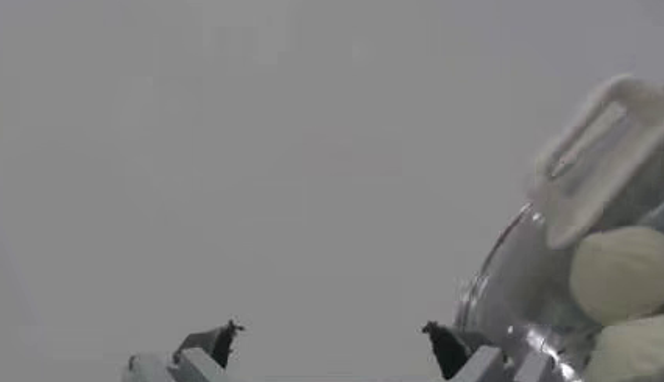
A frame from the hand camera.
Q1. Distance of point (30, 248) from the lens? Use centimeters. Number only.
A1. 42.3

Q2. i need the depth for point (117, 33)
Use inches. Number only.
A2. 17.2

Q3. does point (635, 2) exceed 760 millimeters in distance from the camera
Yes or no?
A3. No

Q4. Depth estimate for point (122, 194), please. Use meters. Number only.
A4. 0.429

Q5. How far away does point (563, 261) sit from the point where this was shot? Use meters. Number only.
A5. 0.387

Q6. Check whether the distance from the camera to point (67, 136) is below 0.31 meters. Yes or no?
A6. No

